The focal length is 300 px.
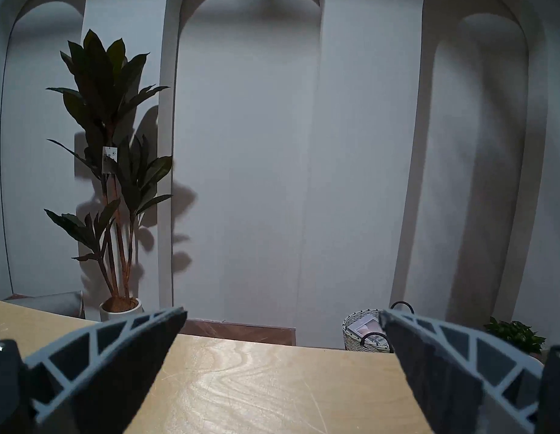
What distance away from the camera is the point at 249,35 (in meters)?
1.579

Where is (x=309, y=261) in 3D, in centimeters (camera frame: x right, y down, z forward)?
(15.6, 23.9, 157.6)

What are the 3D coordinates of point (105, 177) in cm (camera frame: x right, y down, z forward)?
(-85.2, -19.7, 138.5)

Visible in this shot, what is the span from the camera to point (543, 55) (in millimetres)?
1373

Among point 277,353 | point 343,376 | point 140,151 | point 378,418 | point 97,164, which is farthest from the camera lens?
point 140,151

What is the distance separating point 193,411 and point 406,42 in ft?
5.560

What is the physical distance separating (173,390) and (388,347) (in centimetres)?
103.1

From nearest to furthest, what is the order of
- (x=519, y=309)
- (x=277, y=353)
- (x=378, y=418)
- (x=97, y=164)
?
(x=378, y=418), (x=277, y=353), (x=97, y=164), (x=519, y=309)

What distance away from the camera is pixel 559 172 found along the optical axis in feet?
4.655

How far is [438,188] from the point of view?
5.486 ft

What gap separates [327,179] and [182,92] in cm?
95.9

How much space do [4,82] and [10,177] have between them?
2.130 ft

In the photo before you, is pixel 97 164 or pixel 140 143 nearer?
pixel 97 164

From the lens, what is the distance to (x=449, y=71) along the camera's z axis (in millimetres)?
1573

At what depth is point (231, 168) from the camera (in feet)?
5.572

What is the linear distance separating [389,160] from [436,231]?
0.592 metres

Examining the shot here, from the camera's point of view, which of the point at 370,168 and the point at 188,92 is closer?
the point at 370,168

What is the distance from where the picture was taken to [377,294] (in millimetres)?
1589

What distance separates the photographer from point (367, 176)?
4.888 ft

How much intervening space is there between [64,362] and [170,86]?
1.778 m

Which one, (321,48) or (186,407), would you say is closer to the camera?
(186,407)

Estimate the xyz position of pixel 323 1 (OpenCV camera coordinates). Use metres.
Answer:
(0.215, -1.069, 1.368)

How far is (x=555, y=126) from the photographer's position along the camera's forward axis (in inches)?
54.59
